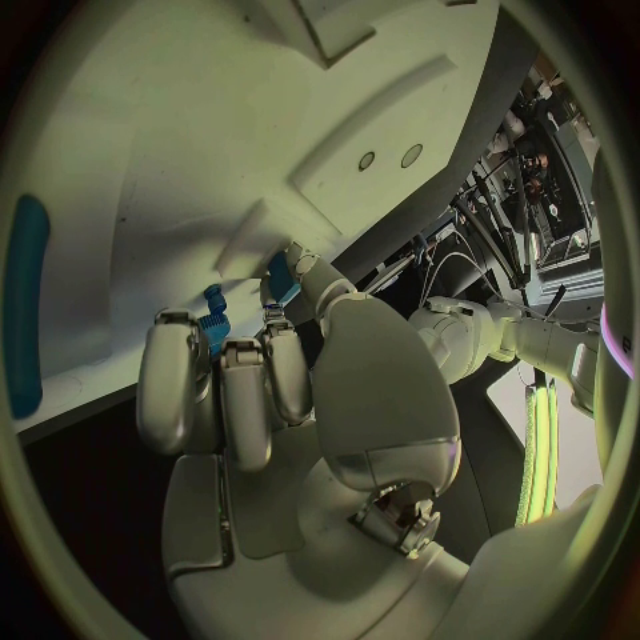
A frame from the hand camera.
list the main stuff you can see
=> robot hand, whitish panel, blue pieces, another robot arm, yellow-green striped object, cluttered equipment
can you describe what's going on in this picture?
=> a pale robot hand with chunky jointed fingers reaches toward a big whitish surface with some blue pieces near its fingertips. another pale robot arm is off to the right, near a bright yellow-green striped thing. the background at the upper right is dark and cluttered with equipment.
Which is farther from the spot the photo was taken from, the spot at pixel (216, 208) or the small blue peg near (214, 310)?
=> the small blue peg near (214, 310)
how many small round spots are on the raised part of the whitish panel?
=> two
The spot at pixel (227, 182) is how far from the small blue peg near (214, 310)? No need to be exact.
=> 8 cm
